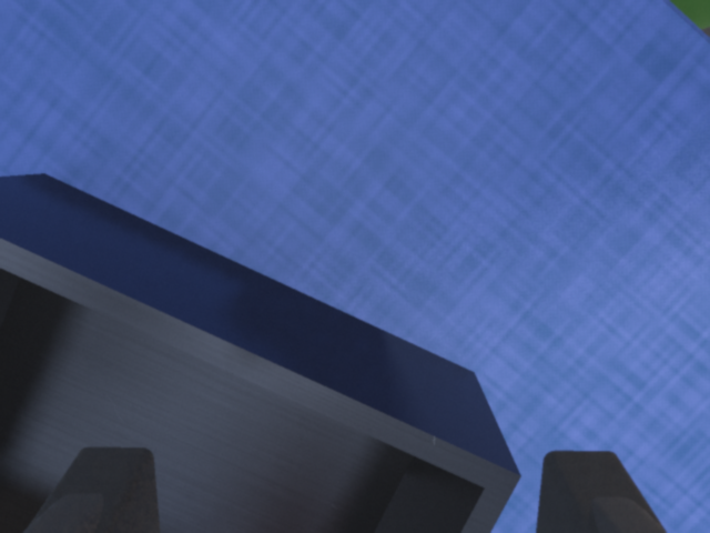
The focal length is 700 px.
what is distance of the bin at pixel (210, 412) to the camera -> 20.5 cm
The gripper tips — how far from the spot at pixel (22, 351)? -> 14.9 cm
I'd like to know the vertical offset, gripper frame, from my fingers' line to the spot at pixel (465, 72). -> up by 5.1 cm
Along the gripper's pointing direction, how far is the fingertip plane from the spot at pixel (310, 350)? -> 6.5 cm
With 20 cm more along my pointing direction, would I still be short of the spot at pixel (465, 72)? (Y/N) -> N
